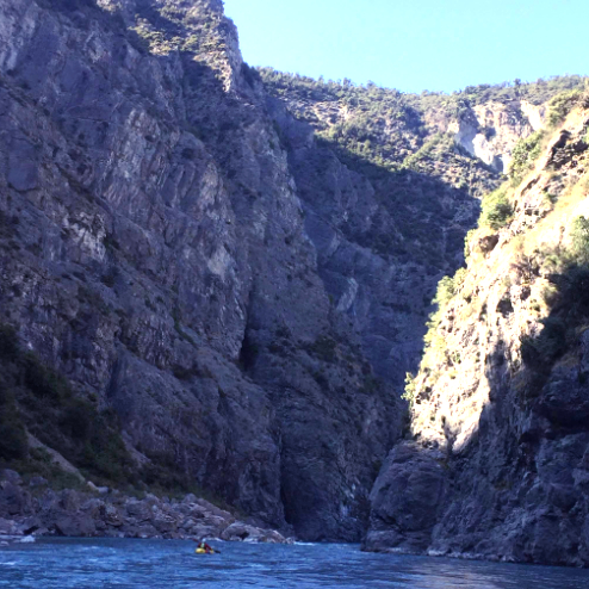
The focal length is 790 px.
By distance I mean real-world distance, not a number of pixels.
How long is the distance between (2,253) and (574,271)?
39.2m

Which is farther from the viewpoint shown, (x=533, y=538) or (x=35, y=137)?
(x=35, y=137)

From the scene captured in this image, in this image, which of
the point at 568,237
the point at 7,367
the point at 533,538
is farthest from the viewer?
the point at 7,367

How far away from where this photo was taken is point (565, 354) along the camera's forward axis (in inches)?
1559

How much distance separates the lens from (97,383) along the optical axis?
202 ft

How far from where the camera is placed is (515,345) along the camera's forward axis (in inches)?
1796

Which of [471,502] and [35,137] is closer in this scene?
[471,502]

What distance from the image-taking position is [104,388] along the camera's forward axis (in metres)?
62.3

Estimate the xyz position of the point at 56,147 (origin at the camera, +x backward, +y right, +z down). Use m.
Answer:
(-76.01, -22.92, -14.19)

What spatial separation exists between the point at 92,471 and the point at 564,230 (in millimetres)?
33920

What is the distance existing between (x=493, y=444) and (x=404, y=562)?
31.4 ft

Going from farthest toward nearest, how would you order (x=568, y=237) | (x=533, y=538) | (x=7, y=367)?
(x=7, y=367), (x=568, y=237), (x=533, y=538)

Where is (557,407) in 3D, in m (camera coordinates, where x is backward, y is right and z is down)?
(-37.81, 12.41, 5.32)

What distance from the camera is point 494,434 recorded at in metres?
46.1

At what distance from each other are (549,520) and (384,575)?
973 cm

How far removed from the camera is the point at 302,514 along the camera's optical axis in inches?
2944

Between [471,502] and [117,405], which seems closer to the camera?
[471,502]

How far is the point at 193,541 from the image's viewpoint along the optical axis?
45.8 m

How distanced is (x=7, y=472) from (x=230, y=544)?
13.5m

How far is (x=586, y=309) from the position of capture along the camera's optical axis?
40.1 meters

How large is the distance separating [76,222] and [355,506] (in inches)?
1492

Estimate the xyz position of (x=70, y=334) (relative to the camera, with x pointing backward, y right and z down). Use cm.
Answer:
(-6140, -1733, 309)

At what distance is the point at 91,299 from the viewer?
6424 centimetres
